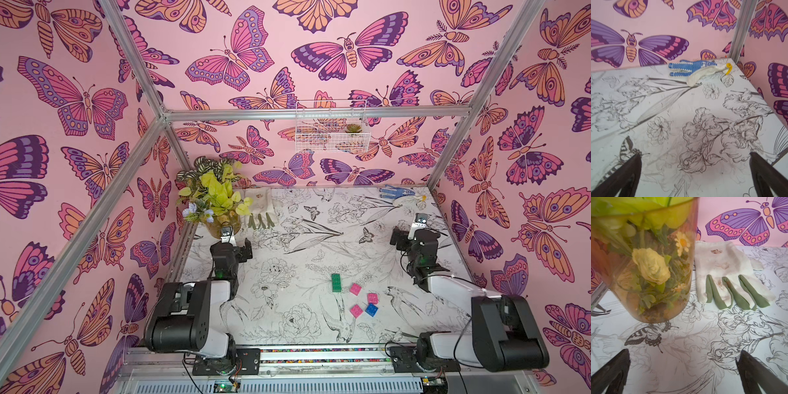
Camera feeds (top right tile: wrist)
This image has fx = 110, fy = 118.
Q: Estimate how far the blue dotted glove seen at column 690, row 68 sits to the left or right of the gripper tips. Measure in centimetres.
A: 2.0 centimetres to the left
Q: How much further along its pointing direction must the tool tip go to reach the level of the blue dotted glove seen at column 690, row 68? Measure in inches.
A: 12.6 inches
